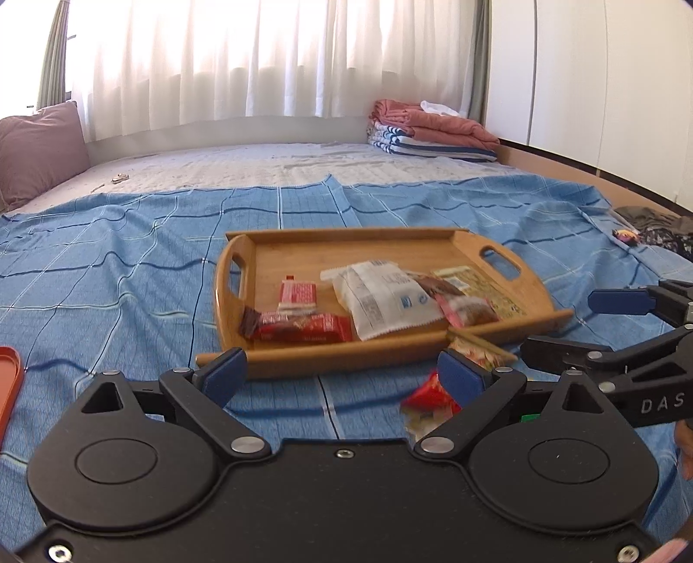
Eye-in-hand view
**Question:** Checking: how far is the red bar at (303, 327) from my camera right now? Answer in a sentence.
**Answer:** The red bar at (303, 327) lies at roughly 262 millimetres from the camera.

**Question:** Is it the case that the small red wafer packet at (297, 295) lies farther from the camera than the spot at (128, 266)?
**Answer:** no

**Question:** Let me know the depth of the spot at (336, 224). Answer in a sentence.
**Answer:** The spot at (336, 224) is at a depth of 539 millimetres.

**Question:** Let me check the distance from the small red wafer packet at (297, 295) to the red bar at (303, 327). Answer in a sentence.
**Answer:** The segment joining the small red wafer packet at (297, 295) and the red bar at (303, 327) has a length of 57 millimetres.

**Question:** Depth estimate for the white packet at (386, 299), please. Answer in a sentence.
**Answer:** Seen from the camera, the white packet at (386, 299) lies at a depth of 290 millimetres.

